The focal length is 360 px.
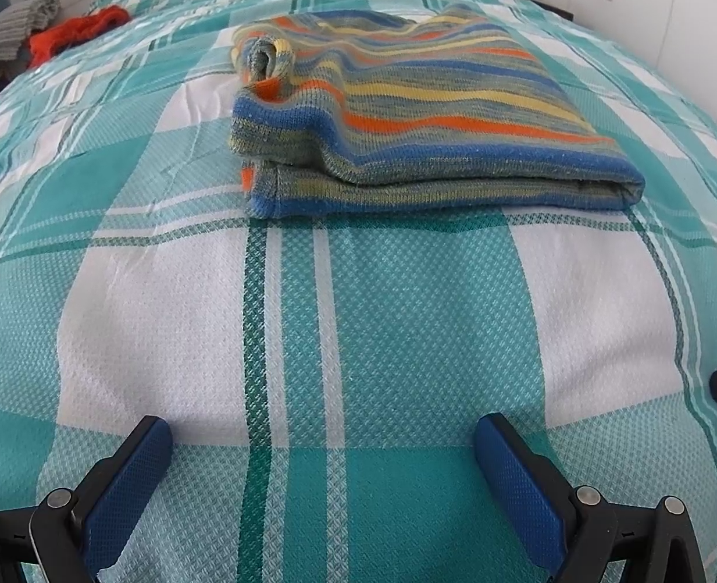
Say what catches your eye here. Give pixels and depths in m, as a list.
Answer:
- teal-and-white checked bedspread (292, 340): 0.104 m

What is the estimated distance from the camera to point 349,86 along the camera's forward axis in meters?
0.147

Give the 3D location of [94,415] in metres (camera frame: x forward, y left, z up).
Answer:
(0.088, 0.086, -0.040)

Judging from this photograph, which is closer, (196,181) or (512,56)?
(196,181)

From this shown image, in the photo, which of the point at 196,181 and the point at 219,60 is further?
the point at 219,60

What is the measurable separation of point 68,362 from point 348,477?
103mm

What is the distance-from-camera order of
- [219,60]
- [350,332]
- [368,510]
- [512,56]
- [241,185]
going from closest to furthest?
1. [368,510]
2. [350,332]
3. [241,185]
4. [512,56]
5. [219,60]

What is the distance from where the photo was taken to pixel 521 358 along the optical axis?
10.3 centimetres

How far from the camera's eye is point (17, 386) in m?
0.086

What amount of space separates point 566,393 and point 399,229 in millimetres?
79

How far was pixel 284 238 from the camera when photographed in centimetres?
12.1

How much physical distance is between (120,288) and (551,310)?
0.491ft

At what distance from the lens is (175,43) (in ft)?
0.944

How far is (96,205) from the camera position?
0.432 feet

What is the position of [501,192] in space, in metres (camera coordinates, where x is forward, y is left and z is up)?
(0.127, -0.055, 0.038)

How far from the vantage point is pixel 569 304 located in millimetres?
108

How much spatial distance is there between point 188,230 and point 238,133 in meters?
0.043

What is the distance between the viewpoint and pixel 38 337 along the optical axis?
0.095 m
